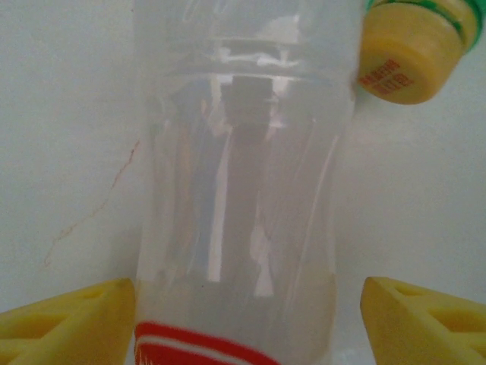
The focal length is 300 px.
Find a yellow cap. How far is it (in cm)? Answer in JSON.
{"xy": [406, 53], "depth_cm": 8.0}
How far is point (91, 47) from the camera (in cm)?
10.8
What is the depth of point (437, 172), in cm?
12.1
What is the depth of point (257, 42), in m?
0.10
